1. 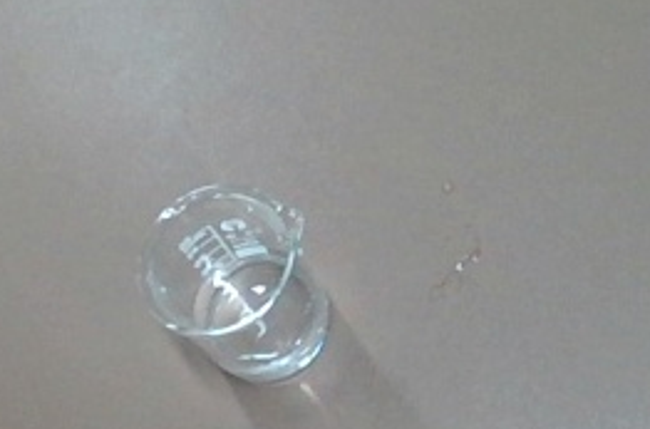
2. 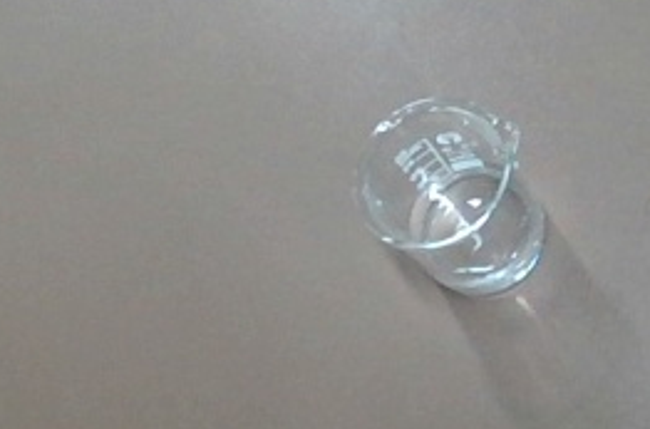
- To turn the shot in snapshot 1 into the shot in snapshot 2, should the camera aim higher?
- no
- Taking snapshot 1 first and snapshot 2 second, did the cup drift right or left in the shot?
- right
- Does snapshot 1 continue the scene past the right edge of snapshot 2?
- yes
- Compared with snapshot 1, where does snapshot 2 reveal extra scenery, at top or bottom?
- bottom
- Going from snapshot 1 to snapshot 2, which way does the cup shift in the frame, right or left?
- right
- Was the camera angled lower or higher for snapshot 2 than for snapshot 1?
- lower
